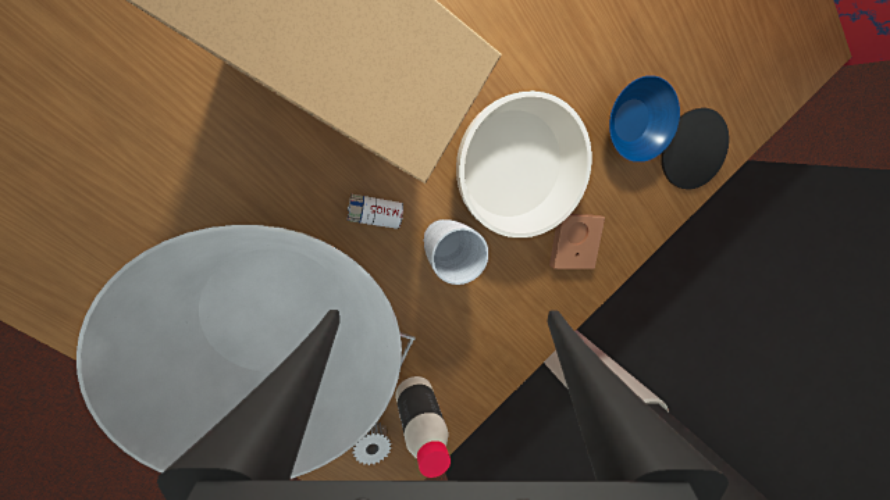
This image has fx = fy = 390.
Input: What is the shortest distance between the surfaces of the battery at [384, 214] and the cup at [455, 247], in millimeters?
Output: 28
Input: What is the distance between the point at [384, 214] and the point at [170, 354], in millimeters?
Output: 226
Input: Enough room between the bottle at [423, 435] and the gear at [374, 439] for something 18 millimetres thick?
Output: Yes.
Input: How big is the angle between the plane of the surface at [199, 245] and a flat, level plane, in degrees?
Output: 67
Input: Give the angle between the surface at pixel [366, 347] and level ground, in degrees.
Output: 64
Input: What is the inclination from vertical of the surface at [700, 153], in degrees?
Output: 90
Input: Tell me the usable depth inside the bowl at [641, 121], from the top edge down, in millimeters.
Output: 21
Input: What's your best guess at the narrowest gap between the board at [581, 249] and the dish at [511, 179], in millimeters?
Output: 15
